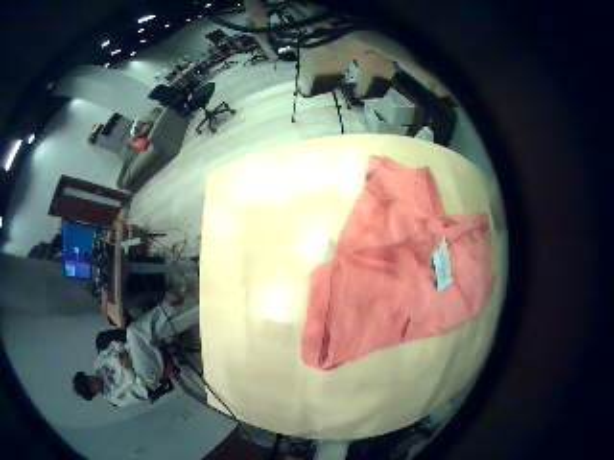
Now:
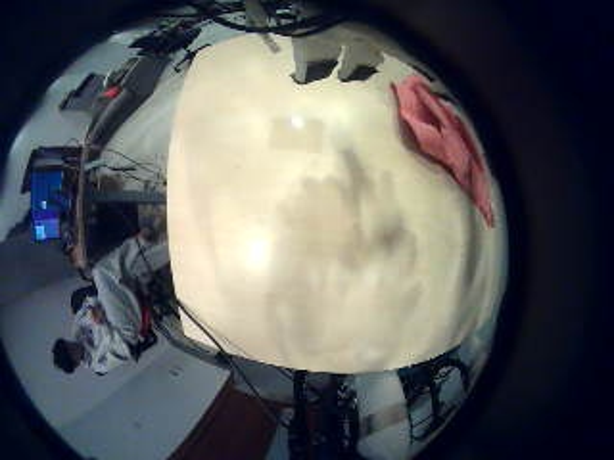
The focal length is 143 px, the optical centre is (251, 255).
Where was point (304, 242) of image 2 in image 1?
[277, 383]
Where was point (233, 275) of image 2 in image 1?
[241, 386]
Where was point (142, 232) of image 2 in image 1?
[170, 298]
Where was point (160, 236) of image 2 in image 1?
[184, 302]
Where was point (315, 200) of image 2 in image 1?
[284, 367]
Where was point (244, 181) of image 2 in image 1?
[248, 348]
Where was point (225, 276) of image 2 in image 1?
[237, 386]
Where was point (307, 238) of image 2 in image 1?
[279, 382]
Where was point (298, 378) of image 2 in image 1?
[279, 436]
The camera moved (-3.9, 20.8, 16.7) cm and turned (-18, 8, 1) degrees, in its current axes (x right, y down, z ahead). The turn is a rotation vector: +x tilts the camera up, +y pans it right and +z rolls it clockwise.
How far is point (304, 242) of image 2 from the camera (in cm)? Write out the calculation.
Same point in image 1: (277, 383)
Lens distortion: too large to triangulate
Estimated depth: about 16.1 cm
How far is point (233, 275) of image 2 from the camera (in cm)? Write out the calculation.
Same point in image 1: (241, 386)
Lens distortion: too large to triangulate
Estimated depth: about 20.3 cm
